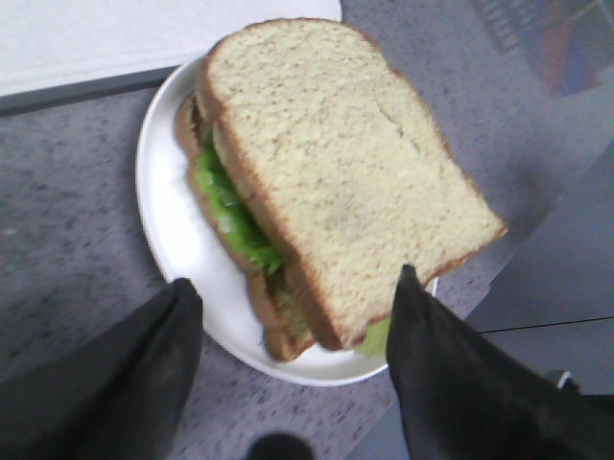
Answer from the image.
Depth order question: does point (289,252) come after point (161,379) going away from the camera? (yes/no)

yes

Checking: how far is point (393,258) from point (161,379), in mm? Digits only.

129

which of point (469,92) and point (18,348) does the camera see from farther away

point (469,92)

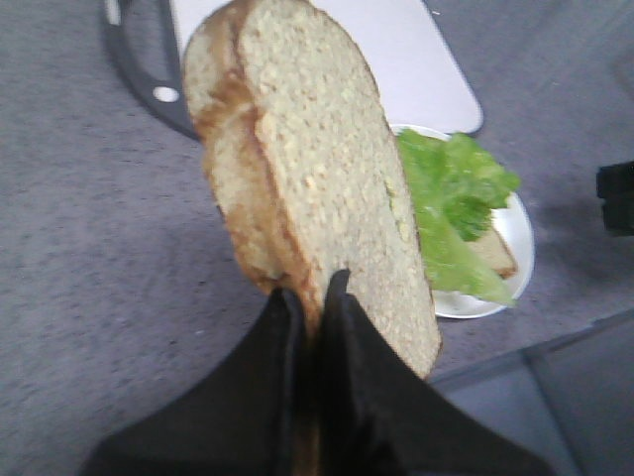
Depth order question: does point (344,172) come after point (223,245) going away from the camera? (yes/no)

no

Checking: how far is point (163,316) from point (554,142), in mm? Digits only.

449

which of point (304,201) and point (554,142) does the camera see from farther away

point (554,142)

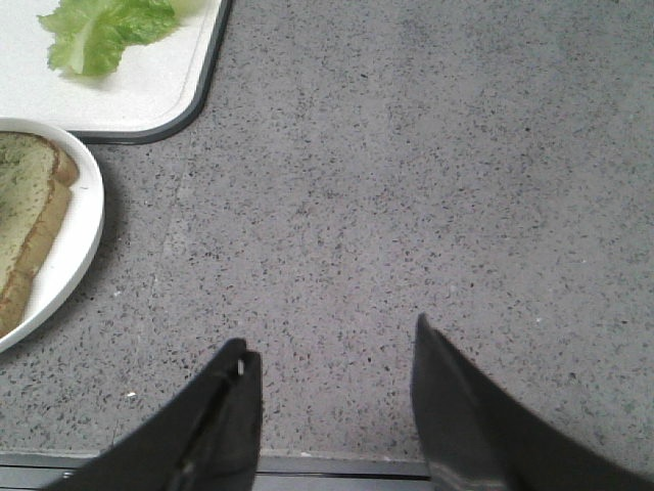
Depth order question: does point (232,364) come after point (57,297) going away from the camera? (yes/no)

no

Checking: how far is point (215,431) from point (58,294), in mm? Digits only.

234

which of point (215,431) and point (58,294) does the camera see from farther away

point (58,294)

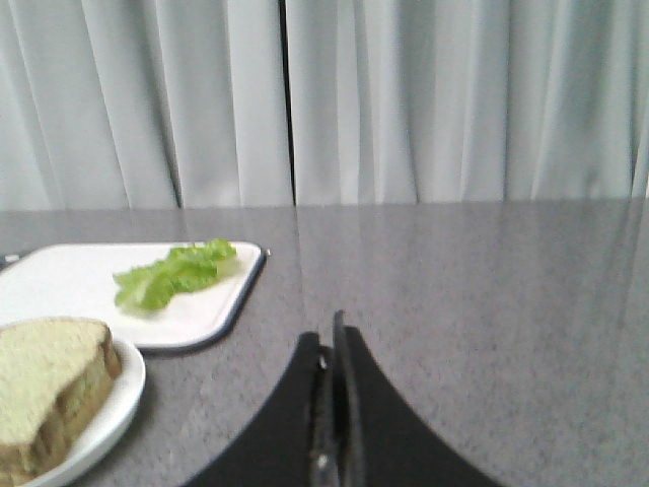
Depth order question: does point (48,380) come after point (452,67) going away from the camera? (yes/no)

no

Checking: how far is point (452,67) from point (354,158), in mm? Digits only.

194

which of point (517,59) and point (330,451) does the camera see from farther away

point (517,59)

